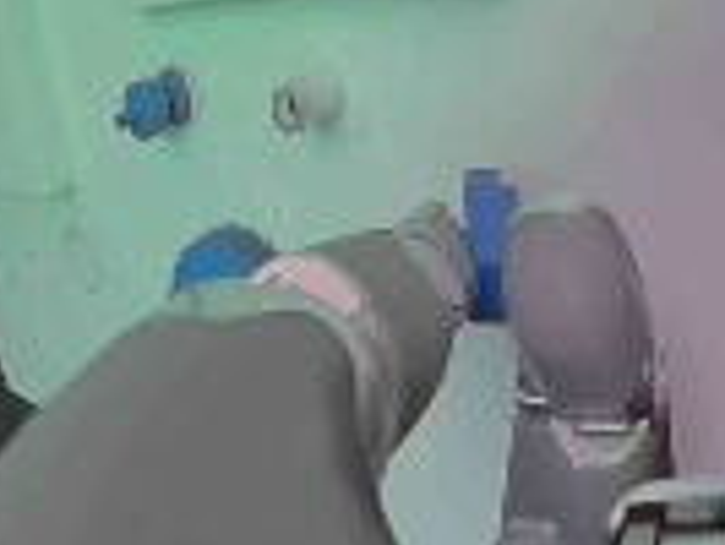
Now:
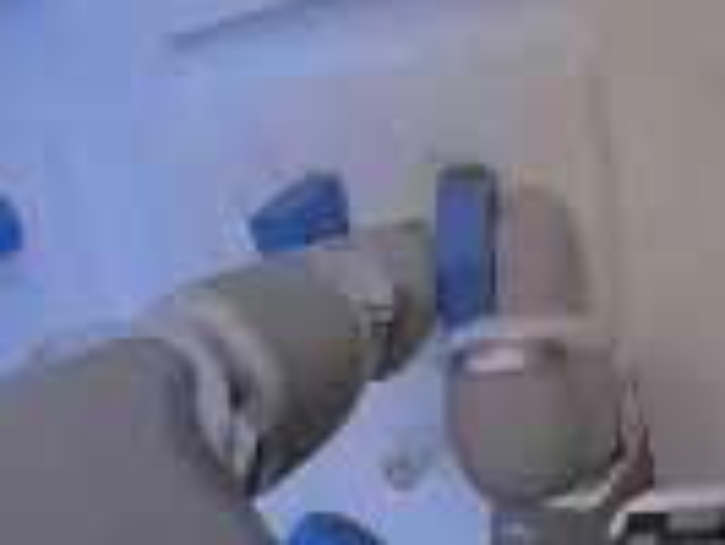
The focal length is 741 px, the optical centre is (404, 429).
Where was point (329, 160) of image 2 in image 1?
out of view
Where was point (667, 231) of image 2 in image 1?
out of view
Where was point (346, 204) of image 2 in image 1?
out of view
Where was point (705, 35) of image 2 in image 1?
out of view
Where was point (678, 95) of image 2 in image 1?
out of view
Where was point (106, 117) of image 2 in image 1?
out of view
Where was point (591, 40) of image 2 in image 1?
out of view
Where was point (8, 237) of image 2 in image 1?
out of view
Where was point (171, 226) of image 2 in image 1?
out of view
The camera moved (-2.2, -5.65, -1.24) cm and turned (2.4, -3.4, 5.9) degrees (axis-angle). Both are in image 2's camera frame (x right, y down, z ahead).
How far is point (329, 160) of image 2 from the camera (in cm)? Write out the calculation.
Match in image 1: out of view, so can't triangulate
Depth by eye ≈ 15.0 cm
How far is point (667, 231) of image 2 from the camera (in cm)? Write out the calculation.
Match in image 1: out of view, so can't triangulate
Depth by eye ≈ 12.4 cm
